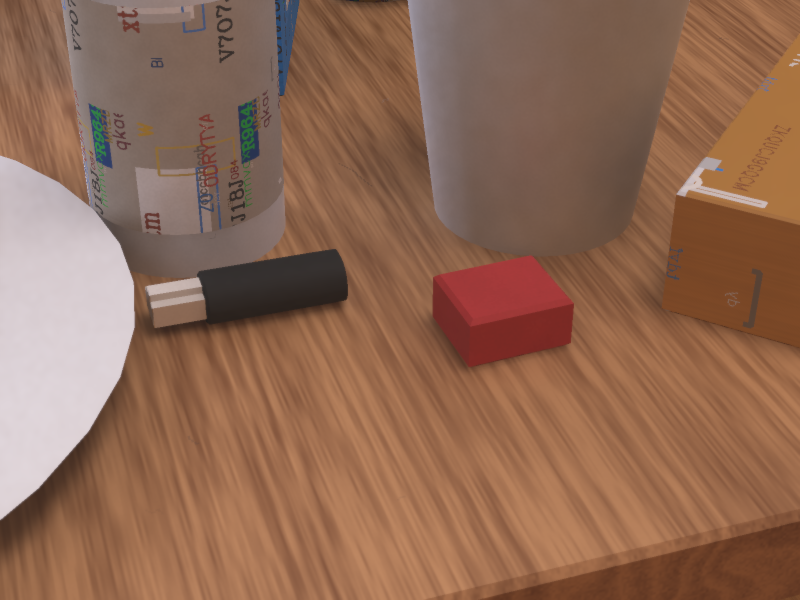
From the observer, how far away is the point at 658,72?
0.405 meters

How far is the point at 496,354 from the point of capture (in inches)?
15.08

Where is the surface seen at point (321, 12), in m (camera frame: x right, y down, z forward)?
(-0.033, -0.120, 0.590)

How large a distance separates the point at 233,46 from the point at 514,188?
0.301 feet

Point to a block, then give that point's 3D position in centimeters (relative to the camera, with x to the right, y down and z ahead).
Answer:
[502,310], at (2.7, 0.3, 37.8)

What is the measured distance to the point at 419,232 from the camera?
443mm

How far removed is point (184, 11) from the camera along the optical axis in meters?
0.375

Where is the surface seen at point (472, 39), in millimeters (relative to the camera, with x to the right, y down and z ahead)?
(20, -72, 389)

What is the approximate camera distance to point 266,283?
39.6 centimetres

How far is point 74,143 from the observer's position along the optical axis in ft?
1.613

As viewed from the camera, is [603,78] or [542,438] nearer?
[542,438]

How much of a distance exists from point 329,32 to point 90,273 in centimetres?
21.1

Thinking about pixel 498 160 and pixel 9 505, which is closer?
pixel 9 505

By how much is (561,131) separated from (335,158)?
0.106 m

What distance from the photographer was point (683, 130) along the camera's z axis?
50.1 cm

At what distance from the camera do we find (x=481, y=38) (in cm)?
38.7

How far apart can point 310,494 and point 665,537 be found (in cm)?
8.5

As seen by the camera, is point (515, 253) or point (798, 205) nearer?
point (798, 205)
